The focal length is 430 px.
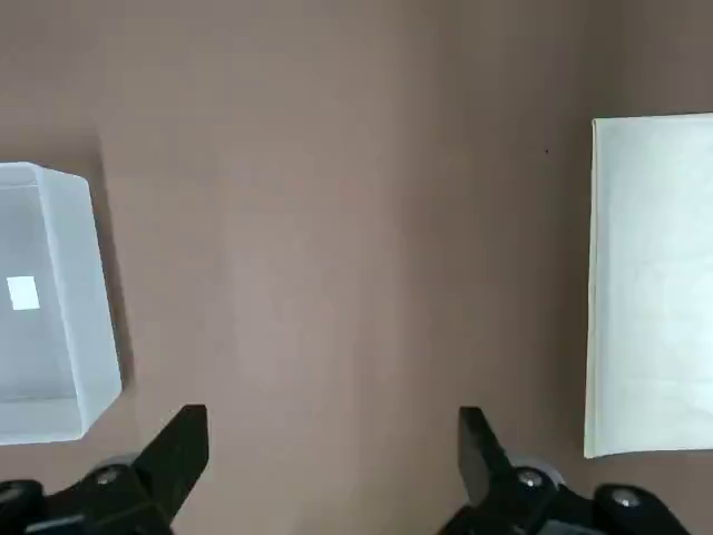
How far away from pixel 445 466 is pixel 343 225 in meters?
0.376

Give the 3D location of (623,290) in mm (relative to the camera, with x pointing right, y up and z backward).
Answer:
(359, -23, -581)

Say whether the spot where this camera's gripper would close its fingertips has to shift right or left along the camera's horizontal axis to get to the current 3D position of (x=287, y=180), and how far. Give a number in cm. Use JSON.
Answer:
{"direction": "left", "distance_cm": 8.3}

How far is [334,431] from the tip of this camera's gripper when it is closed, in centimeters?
49.3

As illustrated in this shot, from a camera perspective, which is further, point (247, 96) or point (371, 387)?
point (371, 387)

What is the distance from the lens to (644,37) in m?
0.538

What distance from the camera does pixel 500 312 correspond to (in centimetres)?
59.1

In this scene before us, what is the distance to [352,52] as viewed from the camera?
0.540 m

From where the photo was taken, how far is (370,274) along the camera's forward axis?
0.582m

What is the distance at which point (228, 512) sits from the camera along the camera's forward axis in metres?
0.635

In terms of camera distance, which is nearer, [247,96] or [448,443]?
[247,96]

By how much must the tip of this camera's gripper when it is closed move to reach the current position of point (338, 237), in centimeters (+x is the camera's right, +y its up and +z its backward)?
(-1.9, 9.8, -41.9)

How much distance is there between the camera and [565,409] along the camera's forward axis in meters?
0.613

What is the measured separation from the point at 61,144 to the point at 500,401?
0.685 metres

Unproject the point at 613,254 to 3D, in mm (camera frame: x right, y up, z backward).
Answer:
(341, 25, -574)

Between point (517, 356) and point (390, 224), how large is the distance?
0.255 meters

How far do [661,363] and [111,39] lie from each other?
2.772 ft

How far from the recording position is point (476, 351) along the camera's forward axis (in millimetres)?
599

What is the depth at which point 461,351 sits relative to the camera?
1.965ft

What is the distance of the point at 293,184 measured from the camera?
56.4 cm

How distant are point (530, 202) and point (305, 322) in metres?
0.341

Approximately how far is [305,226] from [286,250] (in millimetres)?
40

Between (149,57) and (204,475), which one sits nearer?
(149,57)

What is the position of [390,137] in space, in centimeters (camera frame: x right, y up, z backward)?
(4.1, 17.5, -55.6)

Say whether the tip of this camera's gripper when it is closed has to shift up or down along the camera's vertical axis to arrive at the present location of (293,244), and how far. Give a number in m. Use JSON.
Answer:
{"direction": "up", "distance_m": 0.089}
